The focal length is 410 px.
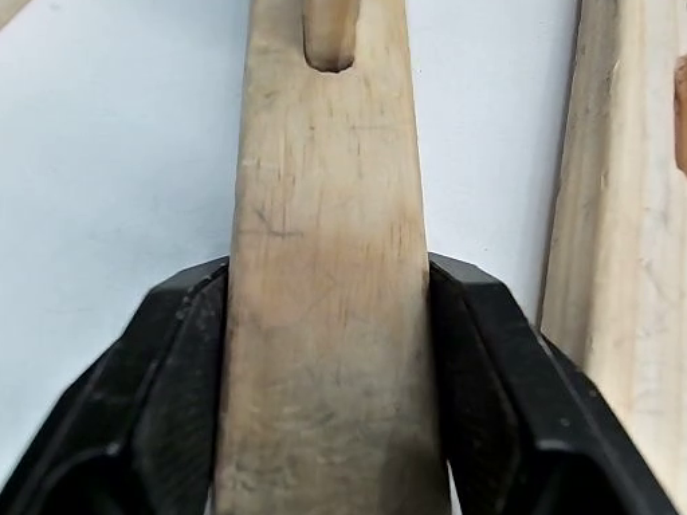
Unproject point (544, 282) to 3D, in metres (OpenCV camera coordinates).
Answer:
(0.053, 0.007, 0.111)

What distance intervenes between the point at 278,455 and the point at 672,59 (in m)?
0.137

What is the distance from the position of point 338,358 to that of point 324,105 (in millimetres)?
56

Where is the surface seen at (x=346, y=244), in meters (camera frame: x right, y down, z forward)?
(0.001, -0.003, 0.082)

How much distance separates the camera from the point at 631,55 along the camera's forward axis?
10.9 centimetres

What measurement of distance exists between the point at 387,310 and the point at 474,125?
2.84 inches

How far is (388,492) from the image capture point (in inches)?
2.75

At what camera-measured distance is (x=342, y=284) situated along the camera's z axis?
0.079 meters

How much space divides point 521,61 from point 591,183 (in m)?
0.052

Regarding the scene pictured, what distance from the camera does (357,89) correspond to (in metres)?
0.094

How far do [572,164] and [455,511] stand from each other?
9.1 centimetres

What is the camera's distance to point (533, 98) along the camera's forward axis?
127 millimetres

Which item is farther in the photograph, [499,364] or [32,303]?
[32,303]

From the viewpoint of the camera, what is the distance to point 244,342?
75 millimetres

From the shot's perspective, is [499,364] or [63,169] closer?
[499,364]

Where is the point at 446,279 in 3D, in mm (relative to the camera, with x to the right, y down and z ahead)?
(19, 4, 77)

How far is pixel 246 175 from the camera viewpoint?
87mm

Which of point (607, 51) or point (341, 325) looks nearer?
point (341, 325)

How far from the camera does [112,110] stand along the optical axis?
114mm

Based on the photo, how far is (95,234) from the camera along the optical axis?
10.4 cm

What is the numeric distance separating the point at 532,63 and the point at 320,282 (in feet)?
0.345
